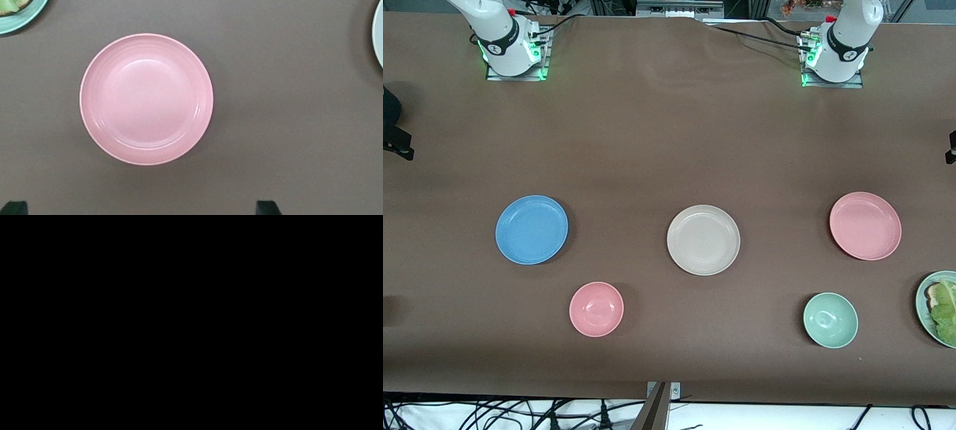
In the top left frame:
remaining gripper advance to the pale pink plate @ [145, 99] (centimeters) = 42
